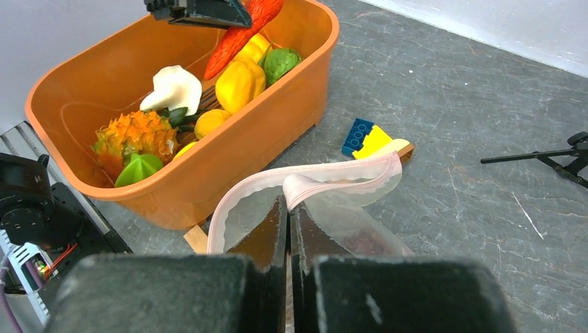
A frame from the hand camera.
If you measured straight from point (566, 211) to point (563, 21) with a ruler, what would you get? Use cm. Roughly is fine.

34cm

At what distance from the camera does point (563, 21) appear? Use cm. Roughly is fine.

51cm

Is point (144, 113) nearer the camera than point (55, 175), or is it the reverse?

point (144, 113)

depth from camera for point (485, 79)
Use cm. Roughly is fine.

53cm

